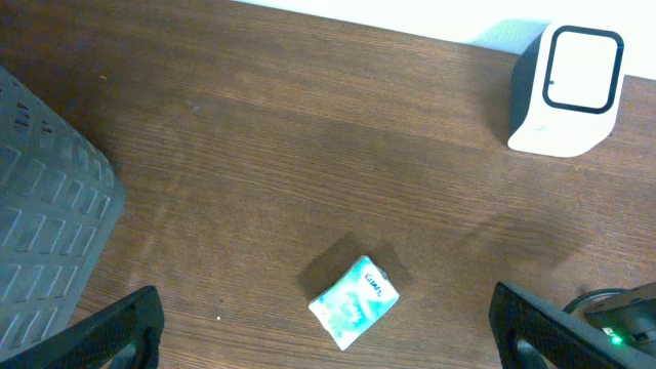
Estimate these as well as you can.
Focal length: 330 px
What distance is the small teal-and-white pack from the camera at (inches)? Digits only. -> 12.5
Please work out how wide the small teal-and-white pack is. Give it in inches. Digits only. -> 2.0
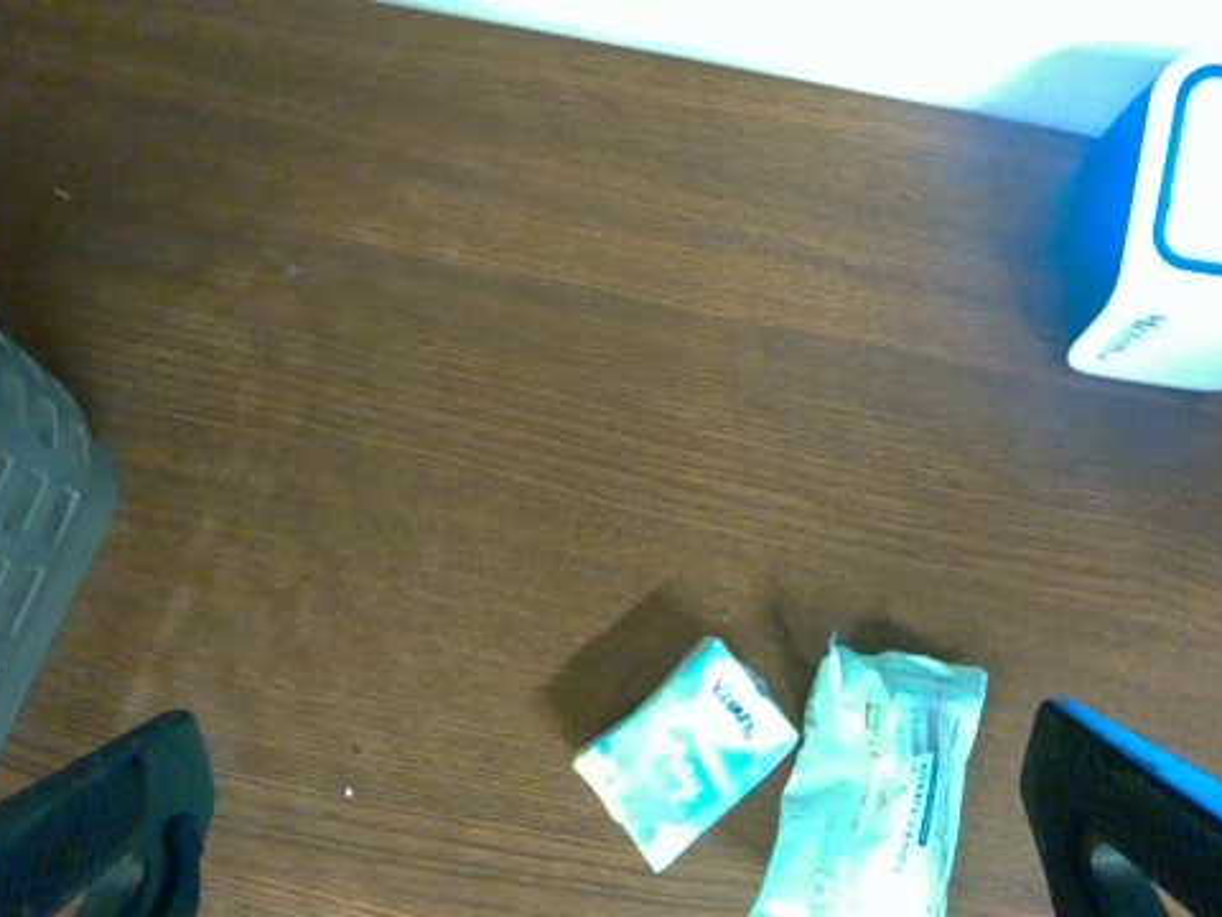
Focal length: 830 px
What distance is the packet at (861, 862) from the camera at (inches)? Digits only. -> 11.8
